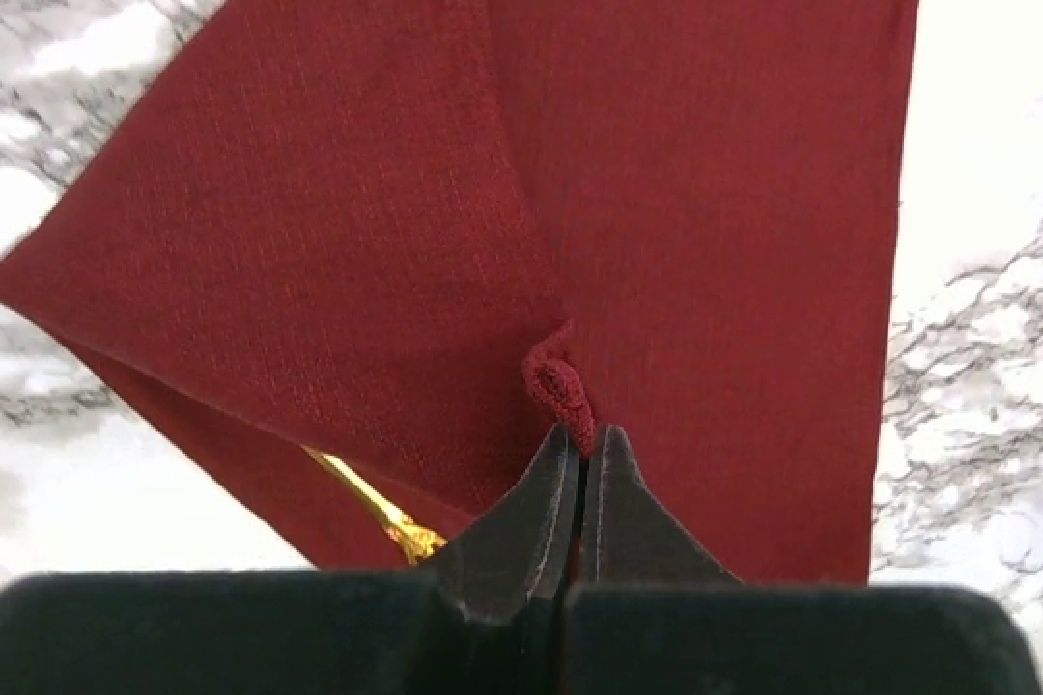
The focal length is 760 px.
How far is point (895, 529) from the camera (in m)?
0.359
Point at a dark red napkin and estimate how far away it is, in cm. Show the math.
Location: (530, 151)
Endpoints: (73, 186), (891, 260)
Size in pixels = √((891 − 73)² + (260 − 186)²) = 821 px
Actual size ≈ 30.5 cm
Distance = focal length × actual size / size in pixels = 760 × 30.5 / 821 = 28.2 cm
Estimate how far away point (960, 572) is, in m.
0.376
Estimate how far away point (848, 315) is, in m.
0.334
